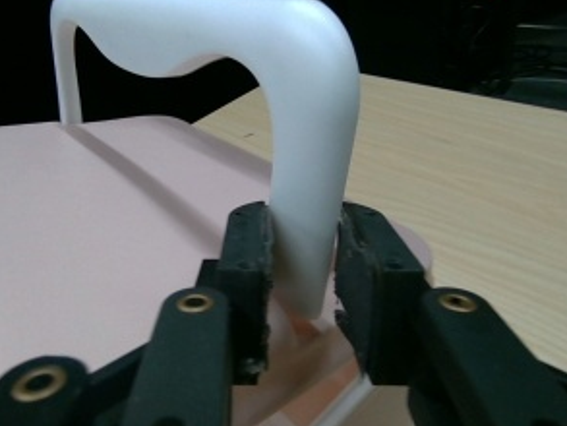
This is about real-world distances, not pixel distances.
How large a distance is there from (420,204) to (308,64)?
348mm

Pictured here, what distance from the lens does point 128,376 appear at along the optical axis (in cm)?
6.4

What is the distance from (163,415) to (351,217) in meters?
0.06

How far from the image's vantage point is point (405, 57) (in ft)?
5.12

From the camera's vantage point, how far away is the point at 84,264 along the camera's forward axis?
0.11m

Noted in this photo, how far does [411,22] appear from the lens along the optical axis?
1.48m

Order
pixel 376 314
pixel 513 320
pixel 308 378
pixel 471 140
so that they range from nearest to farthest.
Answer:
pixel 376 314 → pixel 308 378 → pixel 513 320 → pixel 471 140

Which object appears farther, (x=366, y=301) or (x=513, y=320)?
(x=513, y=320)

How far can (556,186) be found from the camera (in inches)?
15.27

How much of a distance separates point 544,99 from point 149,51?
6.144ft

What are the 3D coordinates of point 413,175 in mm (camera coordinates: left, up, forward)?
(-133, 39, 438)

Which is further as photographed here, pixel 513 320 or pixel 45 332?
pixel 513 320

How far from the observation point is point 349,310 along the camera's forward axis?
0.09 m

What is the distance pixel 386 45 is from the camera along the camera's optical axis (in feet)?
5.15

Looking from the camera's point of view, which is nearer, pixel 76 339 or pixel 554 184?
pixel 76 339

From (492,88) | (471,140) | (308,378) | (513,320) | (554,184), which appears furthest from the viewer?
(492,88)

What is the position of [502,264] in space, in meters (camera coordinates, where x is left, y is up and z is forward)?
(-0.170, -0.040, 0.333)

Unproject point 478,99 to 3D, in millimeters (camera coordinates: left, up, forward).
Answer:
(-242, 140, 529)

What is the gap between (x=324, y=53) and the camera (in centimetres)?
7.7

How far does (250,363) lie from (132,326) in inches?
1.21

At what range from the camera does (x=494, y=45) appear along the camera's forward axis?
5.605 feet

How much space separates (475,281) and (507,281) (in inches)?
0.90

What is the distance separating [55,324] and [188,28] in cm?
7.1
